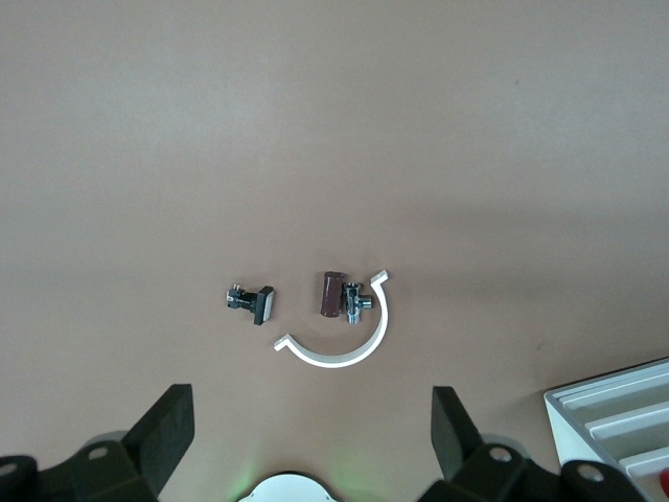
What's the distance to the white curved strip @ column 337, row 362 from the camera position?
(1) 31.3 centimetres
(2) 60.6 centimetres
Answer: (2)
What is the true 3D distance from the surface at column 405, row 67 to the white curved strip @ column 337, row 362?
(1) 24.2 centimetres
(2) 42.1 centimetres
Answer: (2)
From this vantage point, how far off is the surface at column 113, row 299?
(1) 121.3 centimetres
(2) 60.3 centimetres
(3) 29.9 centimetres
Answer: (2)
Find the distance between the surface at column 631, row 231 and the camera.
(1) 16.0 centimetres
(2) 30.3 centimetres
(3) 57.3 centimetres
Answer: (3)
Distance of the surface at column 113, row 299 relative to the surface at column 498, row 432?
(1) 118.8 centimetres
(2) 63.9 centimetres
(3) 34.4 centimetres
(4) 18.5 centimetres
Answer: (2)
